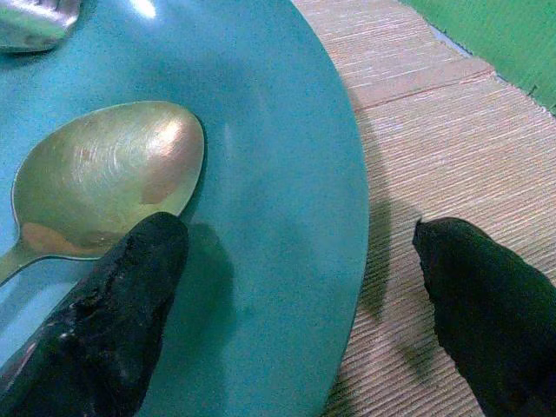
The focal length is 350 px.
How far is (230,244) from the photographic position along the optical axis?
4.17 inches

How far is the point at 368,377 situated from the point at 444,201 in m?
0.063

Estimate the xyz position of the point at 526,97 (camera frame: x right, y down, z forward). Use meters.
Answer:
(0.108, -0.047, 0.150)

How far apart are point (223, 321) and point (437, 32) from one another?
17.4cm

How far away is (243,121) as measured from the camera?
122 mm

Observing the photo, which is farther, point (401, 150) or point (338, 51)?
point (338, 51)

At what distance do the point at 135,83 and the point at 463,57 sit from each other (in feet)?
0.484

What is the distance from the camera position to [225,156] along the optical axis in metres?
0.117

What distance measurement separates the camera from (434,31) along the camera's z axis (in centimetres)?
17.7

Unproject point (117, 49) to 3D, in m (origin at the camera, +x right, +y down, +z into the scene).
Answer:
(-0.062, -0.061, 0.137)

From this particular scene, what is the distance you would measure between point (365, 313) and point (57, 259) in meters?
0.087

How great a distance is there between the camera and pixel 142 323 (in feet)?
0.225

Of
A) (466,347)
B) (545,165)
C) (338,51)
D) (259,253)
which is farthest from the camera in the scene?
(338,51)

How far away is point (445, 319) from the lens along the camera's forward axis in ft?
0.268

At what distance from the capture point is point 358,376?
8.7 cm

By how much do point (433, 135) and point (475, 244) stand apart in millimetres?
70

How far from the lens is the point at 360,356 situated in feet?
0.296

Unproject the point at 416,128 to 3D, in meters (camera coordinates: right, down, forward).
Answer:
(0.055, -0.031, 0.137)

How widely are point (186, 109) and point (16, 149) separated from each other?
2.39 inches

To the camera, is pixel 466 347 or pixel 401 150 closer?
pixel 466 347

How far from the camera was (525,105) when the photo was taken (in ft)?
0.483

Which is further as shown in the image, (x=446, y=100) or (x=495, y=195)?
(x=446, y=100)

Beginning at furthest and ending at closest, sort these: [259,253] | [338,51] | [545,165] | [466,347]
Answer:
[338,51], [545,165], [259,253], [466,347]
